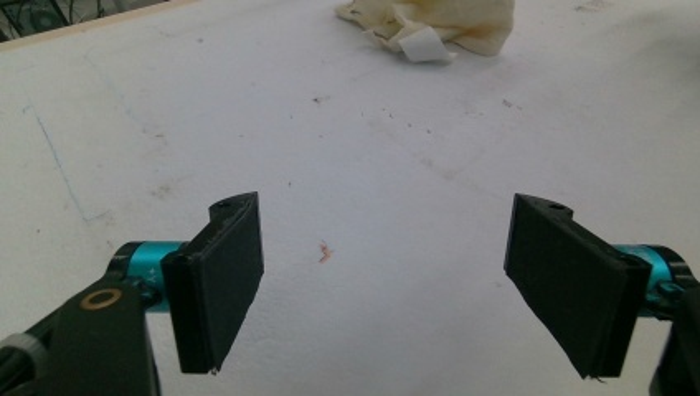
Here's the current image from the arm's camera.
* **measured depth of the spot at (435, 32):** 304 mm
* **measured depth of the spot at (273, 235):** 194 mm
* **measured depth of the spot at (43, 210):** 204 mm
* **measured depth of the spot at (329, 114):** 266 mm
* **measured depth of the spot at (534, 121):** 262 mm
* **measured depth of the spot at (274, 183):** 219 mm
